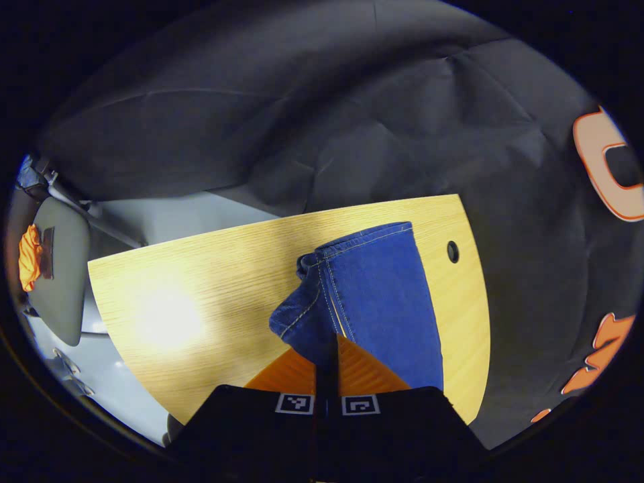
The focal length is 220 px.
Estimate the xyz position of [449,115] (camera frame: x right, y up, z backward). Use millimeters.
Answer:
(344, 398, -411)

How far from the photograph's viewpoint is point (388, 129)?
1.812 feet

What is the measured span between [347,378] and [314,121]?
759 mm

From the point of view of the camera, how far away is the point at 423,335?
0.358 m

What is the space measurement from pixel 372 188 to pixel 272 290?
589 millimetres

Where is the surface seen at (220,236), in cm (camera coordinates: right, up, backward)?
(-13.5, 0.8, -26.2)

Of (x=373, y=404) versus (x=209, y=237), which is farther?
(x=209, y=237)

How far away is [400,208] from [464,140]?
1.071ft

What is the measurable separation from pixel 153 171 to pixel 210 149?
0.888 feet

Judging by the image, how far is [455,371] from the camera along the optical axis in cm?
39.7

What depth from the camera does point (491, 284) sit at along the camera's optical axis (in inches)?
19.53

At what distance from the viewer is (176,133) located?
1.514 feet

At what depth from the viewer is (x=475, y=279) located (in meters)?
0.506

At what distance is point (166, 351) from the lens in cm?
18.9

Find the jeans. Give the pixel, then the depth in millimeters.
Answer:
[369,288], 328 millimeters

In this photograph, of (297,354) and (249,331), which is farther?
(249,331)

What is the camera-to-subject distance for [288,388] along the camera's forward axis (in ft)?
0.243

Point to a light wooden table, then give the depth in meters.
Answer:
(194,295), 0.229 meters

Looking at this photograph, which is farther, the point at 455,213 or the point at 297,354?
the point at 455,213
